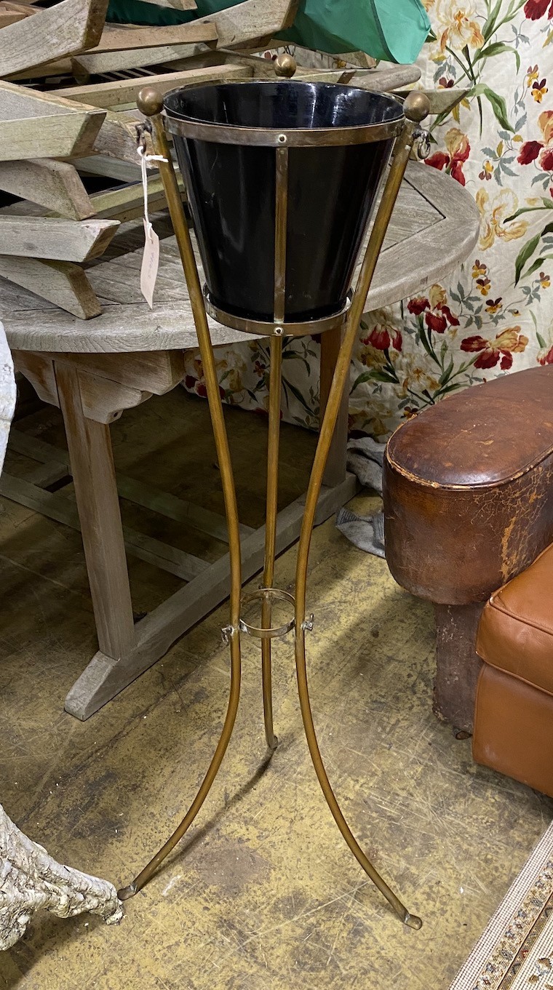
Along the camera's viewing axis, the brass plant stand at <327, 428> is 1.56 m out.
The brass plant stand at <327, 428> lies at a distance from the wooden plank at <98, 518> of about 0.60 m.
The Euclidean distance from the black metal bucket at <247, 187> to point <329, 305> measures 0.18 m.
Of the string on price tag at <148, 236> and the wooden plank at <98, 518>, the lower depth value goes to the string on price tag.
Seen from the camera, the black metal bucket at <247, 187> lies at a depth of 1.36 m.
The estimated depth of the wooden frame piece at <158, 81> from the camera is 1.82 m.
The z-distance from the camera to the tripod stand leg at <313, 501> is 1.61 m.
